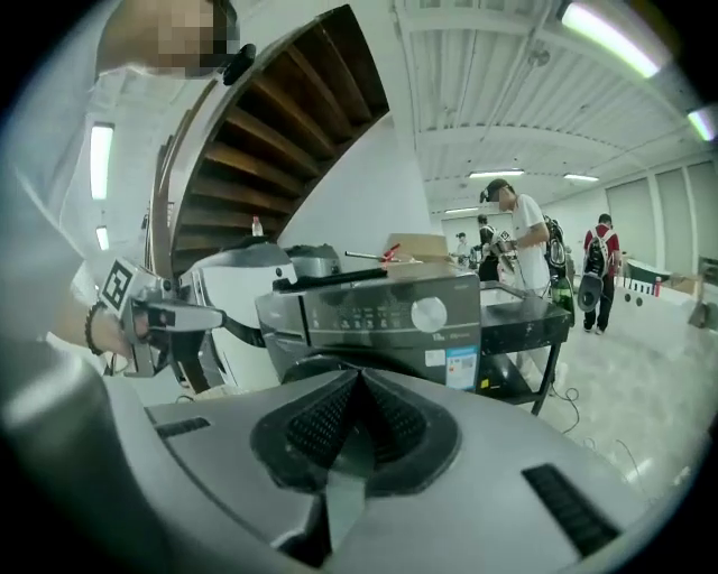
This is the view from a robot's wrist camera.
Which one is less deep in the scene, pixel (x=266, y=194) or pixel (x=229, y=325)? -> Pixel (x=229, y=325).
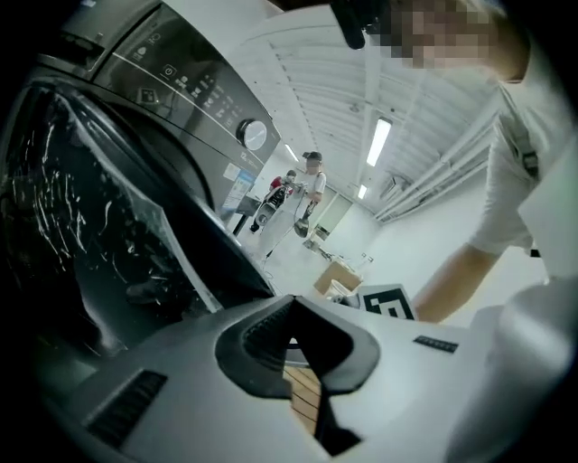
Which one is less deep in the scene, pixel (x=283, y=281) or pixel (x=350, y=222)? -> Pixel (x=283, y=281).
